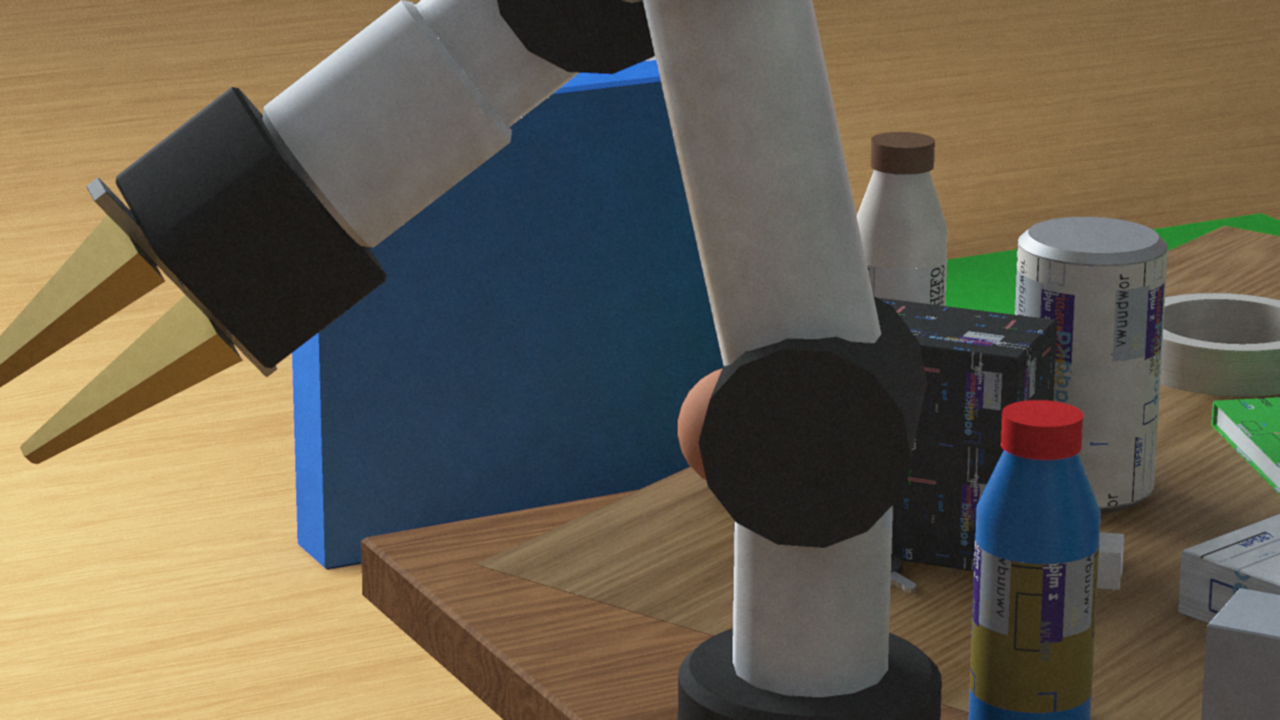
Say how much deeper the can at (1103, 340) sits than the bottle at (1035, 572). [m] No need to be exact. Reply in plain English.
The can at (1103, 340) sits 0.2m further back.
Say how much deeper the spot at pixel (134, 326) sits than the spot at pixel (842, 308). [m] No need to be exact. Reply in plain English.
The spot at pixel (134, 326) sits 2.6m further back.
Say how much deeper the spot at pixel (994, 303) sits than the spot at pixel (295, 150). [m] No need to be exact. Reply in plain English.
The spot at pixel (994, 303) sits 1.9m further back.
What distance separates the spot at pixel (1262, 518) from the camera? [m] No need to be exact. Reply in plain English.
1.5m or so.
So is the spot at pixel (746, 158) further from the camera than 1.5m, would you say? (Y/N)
N
